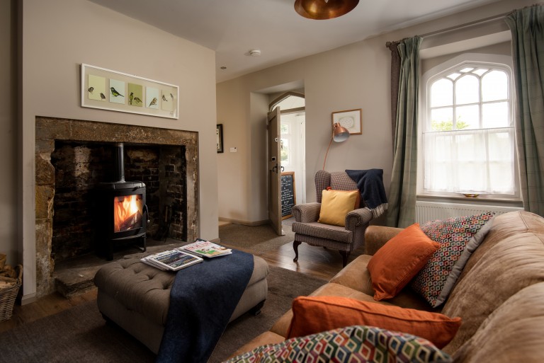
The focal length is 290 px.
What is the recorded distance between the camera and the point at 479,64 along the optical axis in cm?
329

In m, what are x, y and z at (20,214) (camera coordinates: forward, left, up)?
(2.38, 2.08, -0.28)

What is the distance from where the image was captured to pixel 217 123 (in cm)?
569

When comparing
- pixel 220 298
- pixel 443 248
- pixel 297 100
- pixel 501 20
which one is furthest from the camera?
pixel 297 100

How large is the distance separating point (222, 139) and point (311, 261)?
10.7 feet

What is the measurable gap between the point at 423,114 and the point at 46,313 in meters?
4.28

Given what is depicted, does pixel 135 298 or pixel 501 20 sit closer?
pixel 135 298

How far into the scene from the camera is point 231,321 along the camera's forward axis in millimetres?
1942

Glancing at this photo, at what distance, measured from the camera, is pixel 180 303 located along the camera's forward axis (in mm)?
1515

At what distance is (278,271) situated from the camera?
295 centimetres

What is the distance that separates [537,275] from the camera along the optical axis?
0.71m

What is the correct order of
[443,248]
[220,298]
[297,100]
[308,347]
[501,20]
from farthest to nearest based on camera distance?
[297,100]
[501,20]
[220,298]
[443,248]
[308,347]

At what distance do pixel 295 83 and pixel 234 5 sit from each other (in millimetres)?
1855

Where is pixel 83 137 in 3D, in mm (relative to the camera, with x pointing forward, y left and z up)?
(2697, 1770, 413)

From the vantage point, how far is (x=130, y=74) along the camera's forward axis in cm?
302

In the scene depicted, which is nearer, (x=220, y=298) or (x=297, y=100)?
(x=220, y=298)

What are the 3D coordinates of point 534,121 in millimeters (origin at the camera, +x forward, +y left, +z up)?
(2654, -2431, 558)

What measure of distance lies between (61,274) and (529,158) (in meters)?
4.44

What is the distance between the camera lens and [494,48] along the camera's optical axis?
3182mm

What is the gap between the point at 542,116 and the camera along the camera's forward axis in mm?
2625

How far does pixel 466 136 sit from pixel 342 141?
4.68ft

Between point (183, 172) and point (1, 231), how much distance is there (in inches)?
70.7

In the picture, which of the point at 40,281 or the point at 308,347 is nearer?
the point at 308,347
